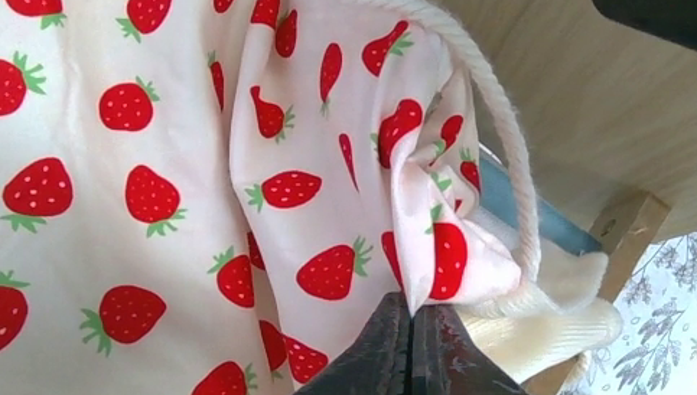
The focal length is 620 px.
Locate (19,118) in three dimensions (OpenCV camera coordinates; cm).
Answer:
(-8.9, -2.1, 18.4)

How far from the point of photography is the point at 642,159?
0.790 feet

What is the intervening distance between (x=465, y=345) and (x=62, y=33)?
0.516ft

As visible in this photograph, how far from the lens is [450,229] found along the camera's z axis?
134 mm

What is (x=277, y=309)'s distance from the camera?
17.9 centimetres

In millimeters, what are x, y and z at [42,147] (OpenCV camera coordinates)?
(-84, -13, 184)

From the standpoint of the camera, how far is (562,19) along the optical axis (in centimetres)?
20.7

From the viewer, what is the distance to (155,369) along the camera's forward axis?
0.185 meters

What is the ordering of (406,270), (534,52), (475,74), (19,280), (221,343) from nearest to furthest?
(406,270)
(475,74)
(19,280)
(221,343)
(534,52)

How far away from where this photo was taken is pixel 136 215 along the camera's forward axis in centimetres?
19.3

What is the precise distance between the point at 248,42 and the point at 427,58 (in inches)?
2.98

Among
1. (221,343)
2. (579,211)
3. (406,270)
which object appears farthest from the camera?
(579,211)

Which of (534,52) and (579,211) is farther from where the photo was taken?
(579,211)

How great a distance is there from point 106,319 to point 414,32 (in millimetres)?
115

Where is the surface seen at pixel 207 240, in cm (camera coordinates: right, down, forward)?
(-4.3, 1.3, 19.8)

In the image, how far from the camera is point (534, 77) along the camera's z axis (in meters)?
0.243

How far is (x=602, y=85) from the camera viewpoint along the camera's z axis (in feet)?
0.725

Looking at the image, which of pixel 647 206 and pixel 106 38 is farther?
pixel 647 206

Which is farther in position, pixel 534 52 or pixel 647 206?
pixel 647 206

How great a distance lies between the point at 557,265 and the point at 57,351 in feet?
0.457

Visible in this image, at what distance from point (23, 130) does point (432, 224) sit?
12.0 centimetres

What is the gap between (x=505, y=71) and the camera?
25.5 centimetres

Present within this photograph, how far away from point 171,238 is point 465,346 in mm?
119
